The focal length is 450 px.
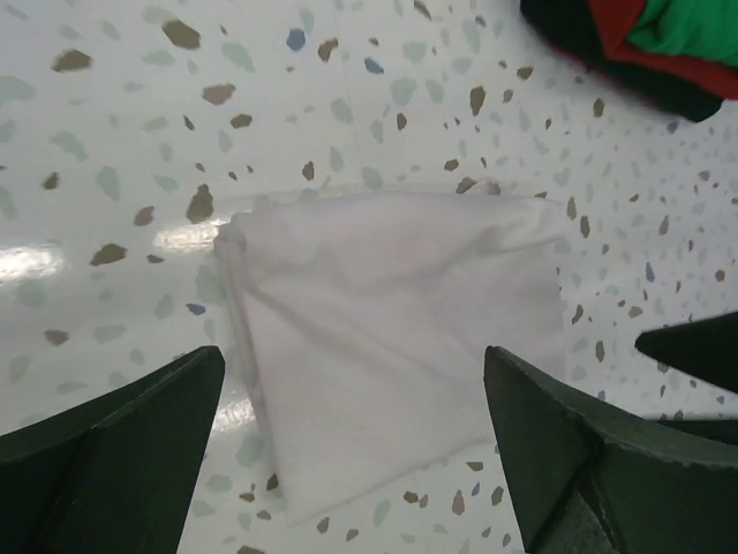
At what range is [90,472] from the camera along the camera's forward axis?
0.08 metres

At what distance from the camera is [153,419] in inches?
3.95

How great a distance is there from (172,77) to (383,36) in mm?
150

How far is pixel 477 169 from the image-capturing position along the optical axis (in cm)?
36.1

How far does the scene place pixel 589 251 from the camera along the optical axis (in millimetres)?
416

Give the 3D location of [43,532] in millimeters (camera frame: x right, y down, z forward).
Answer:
(-50, 38, 67)

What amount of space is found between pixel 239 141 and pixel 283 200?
4.5 cm

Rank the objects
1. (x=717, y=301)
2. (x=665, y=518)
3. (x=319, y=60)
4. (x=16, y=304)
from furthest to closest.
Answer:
(x=717, y=301), (x=319, y=60), (x=16, y=304), (x=665, y=518)

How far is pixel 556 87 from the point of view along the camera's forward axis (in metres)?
0.40

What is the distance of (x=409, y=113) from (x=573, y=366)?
26.8 centimetres

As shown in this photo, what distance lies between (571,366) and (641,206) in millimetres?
180

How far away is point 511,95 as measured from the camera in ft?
1.23

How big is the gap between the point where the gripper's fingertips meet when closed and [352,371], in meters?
0.17

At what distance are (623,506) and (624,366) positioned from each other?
0.43m

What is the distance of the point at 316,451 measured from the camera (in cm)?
29.0

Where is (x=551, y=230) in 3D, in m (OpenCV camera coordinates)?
(0.132, -0.038, 0.337)

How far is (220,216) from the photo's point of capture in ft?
0.92

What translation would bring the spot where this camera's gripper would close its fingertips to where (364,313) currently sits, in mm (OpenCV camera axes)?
(0, -2, 167)

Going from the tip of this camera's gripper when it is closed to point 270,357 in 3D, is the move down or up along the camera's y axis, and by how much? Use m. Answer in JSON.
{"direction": "down", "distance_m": 0.025}

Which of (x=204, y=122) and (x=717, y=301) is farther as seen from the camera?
(x=717, y=301)

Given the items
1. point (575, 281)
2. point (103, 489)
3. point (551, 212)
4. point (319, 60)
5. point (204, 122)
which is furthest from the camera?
point (575, 281)

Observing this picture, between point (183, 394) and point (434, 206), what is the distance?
0.23 meters

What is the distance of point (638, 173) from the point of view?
443mm

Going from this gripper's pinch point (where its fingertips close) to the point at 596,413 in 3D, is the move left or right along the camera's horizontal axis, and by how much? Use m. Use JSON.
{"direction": "right", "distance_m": 0.052}

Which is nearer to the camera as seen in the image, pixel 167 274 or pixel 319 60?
pixel 167 274

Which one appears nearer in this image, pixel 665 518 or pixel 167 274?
pixel 665 518

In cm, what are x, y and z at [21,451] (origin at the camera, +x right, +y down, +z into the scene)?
(-5.4, 2.6, 6.8)
